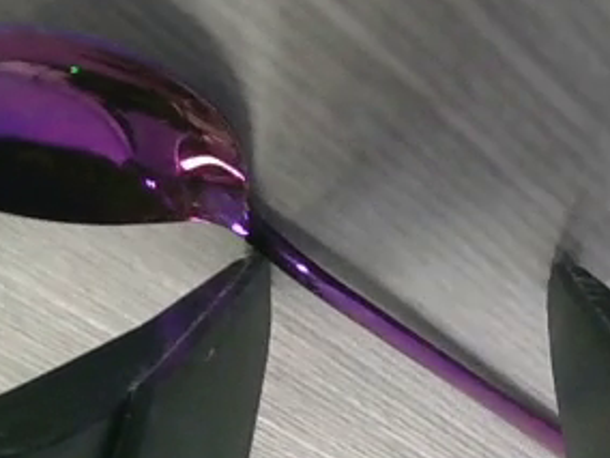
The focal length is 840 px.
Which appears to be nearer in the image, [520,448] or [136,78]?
[136,78]

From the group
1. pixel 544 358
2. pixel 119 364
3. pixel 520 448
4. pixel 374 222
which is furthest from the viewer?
pixel 520 448

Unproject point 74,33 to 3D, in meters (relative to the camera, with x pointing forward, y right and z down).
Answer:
(0.122, -0.032, -0.028)

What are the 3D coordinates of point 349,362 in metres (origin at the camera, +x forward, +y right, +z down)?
(0.171, 0.009, 0.027)

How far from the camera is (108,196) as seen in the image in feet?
0.418

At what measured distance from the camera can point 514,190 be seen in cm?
13.3

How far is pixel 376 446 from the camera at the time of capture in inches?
7.55

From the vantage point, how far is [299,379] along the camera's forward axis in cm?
17.7

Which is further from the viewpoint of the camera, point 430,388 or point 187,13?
point 430,388

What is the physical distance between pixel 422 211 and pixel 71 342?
0.079 metres

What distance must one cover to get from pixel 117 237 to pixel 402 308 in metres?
0.053

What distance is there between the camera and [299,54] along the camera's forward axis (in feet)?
0.397

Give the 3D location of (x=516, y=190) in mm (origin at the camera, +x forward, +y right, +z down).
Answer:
(133, 34, -6)

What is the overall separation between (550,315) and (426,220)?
0.028m

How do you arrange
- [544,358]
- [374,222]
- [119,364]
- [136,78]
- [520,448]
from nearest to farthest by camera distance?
1. [119,364]
2. [136,78]
3. [374,222]
4. [544,358]
5. [520,448]

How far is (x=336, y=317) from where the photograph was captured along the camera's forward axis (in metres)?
0.161

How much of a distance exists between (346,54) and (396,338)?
0.063 meters

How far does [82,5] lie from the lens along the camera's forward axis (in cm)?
12.0

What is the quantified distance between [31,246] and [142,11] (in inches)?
2.22

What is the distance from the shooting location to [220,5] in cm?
11.7

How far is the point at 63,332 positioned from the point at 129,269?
0.085 feet

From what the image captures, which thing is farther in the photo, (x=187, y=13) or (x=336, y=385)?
(x=336, y=385)

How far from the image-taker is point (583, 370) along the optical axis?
11.6 cm
